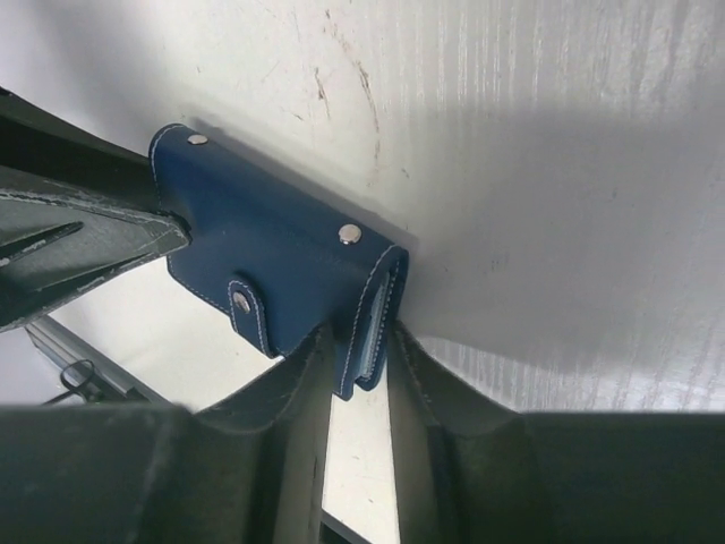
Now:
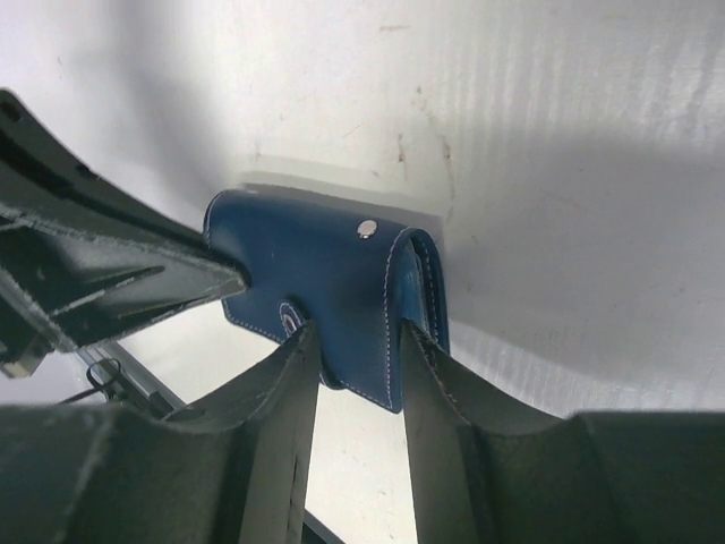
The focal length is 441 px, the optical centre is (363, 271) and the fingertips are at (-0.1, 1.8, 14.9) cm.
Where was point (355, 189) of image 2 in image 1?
[281, 137]
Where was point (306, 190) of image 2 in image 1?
[236, 137]
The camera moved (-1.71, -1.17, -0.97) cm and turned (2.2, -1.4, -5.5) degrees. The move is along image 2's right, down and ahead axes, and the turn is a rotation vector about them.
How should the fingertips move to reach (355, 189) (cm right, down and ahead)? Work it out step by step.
Same point in image 1: (281, 137)
Lens distortion: small
With the camera's turn undone = (281, 137) rotated by (-2.2, 1.4, 5.5) degrees = (305, 149)
Disparity in x = 305 − 355 = -50 px
Pixels from centre = 305 − 363 = -58 px
Depth = (focal length × move right − pixels from centre × move ahead) / disparity = (441 × (-1.71) − (-58) × (-0.97)) / (-50) = (-754.11 − 56.26) / (-50) = -810.37 / (-50) = 16.2 cm
Right of the camera = (x − centre x) × depth / focal length = (355 − 363) × 16.2 / 441 = -0.3 cm
Down from the camera = (y − centre y) × depth / focal length = (189 − 271) × 16.2 / 441 = -3.0 cm
From the fingertips = (right, down, depth) − fingertips = (-0.3, -3.0, 16.2) − (-0.1, 1.8, 14.9) = (-0.2, -4.8, 1.3) cm
Between the fingers? no
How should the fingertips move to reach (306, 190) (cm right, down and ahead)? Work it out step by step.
Same point in image 1: (236, 137)
Lens distortion: small
With the camera's turn undone = (236, 137) rotated by (-2.2, 1.4, 5.5) degrees = (261, 145)
Disparity in x = 261 − 306 = -45 px
Pixels from centre = 261 − 363 = -102 px
Depth = (focal length × move right − pixels from centre × move ahead) / disparity = (441 × (-1.71) − (-102) × (-0.97)) / (-45) = (-754.11 − 98.94) / (-45) = -853.05 / (-45) = 19.0 cm
Right of the camera = (x − centre x) × depth / focal length = (306 − 363) × 19.0 / 441 = -2.5 cm
Down from the camera = (y − centre y) × depth / focal length = (190 − 271) × 19.0 / 441 = -3.5 cm
From the fingertips = (right, down, depth) − fingertips = (-2.5, -3.5, 19.0) − (-0.1, 1.8, 14.9) = (-2.4, -5.3, 4.1) cm
Between the fingers? no
